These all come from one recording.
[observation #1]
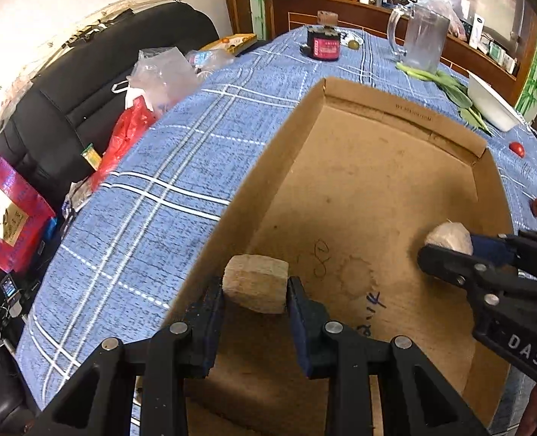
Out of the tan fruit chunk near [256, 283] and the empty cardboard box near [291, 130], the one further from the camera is the empty cardboard box.
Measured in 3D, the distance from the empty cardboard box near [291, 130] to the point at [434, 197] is 14 centimeters.
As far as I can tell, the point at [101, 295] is 12 centimeters from the camera.
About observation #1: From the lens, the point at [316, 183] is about 18 centimeters away.
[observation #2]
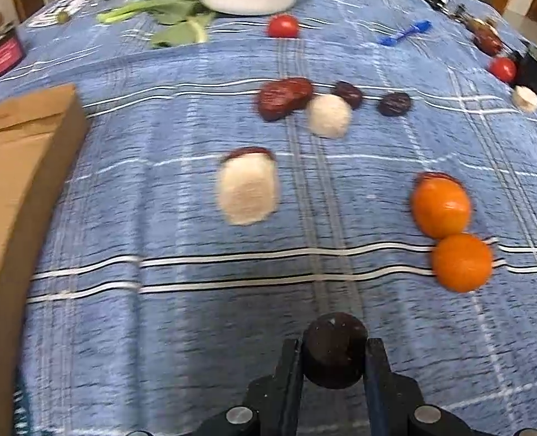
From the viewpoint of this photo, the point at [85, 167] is 22 centimeters away.
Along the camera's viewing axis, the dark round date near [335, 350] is 11 centimeters out.
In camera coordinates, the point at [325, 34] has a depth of 32 centimeters.
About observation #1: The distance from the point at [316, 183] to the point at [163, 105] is 61 centimeters.
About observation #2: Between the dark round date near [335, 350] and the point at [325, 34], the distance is 32 centimeters.
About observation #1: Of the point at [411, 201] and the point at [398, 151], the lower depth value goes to the point at [411, 201].
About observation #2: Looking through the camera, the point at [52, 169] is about 19 centimeters away.
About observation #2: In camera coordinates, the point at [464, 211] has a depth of 16 centimeters.
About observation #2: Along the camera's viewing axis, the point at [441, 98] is 26 centimeters out.
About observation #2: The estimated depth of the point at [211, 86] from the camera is 26 centimeters.
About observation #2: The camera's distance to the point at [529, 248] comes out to 17 centimeters.
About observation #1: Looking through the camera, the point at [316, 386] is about 10 centimeters away.
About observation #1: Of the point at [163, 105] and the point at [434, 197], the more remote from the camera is the point at [163, 105].
